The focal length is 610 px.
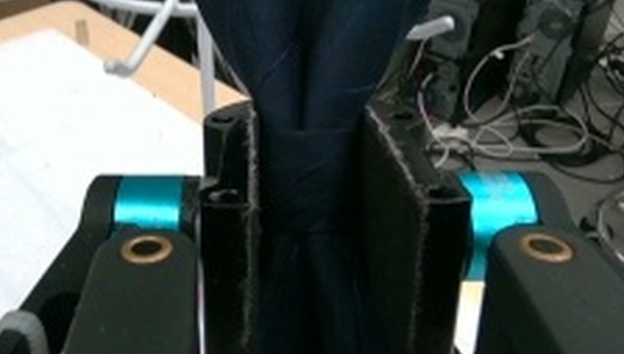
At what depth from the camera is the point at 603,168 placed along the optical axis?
1.520m

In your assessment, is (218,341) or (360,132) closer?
(218,341)

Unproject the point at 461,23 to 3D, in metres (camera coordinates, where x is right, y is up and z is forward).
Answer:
(0.357, 0.373, 1.490)

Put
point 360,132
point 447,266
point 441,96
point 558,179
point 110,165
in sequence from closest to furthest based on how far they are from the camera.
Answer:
point 447,266 → point 360,132 → point 110,165 → point 558,179 → point 441,96

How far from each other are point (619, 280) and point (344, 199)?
5.2 centimetres

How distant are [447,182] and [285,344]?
0.038m

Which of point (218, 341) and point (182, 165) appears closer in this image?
point (218, 341)

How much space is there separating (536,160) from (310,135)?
5.018 ft

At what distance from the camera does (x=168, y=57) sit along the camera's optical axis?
57.1cm

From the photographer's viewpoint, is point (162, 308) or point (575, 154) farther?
point (575, 154)

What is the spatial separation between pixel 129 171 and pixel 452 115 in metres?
1.301

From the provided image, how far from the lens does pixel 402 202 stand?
8.6 cm

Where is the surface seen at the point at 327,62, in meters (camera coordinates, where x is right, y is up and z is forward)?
(0.002, 0.018, 0.096)

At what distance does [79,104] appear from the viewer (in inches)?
19.39

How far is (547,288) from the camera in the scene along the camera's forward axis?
0.217 feet

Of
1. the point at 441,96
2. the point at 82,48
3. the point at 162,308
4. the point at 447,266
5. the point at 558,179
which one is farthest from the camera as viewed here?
the point at 441,96

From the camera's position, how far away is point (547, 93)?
1652 millimetres

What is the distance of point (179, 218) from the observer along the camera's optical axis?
0.277ft

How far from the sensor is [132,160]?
437mm

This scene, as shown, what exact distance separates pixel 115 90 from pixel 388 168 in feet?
1.524

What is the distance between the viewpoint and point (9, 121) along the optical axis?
1.541ft

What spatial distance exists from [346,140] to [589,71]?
1.821 meters

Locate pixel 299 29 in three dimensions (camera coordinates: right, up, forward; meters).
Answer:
(-0.002, 0.024, 0.096)
